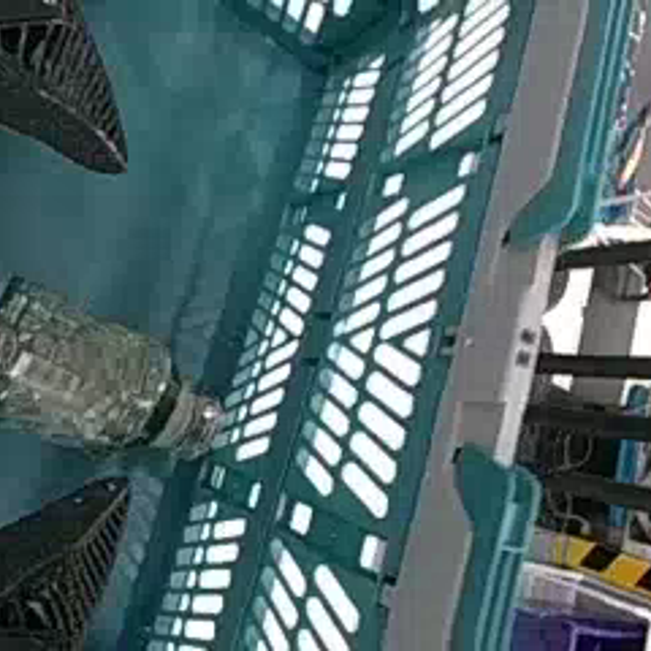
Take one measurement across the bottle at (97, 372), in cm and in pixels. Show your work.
True size ≈ 5.9 cm
Edges: (67, 438), (120, 325)
Apparent size = √((120 - 67)² + (438 - 325)²) = 125 px
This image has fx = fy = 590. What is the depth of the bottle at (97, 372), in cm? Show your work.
Depth = focal length × true size / apparent size = 590 × 5.9 / 125 = 27.8 cm
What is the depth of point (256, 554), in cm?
28.3
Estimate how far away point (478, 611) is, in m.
0.180
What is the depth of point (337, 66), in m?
0.413
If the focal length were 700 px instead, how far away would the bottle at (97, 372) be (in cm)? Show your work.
Depth = focal length × true size / apparent size = 700 × 5.9 / 125 = 33.0 cm
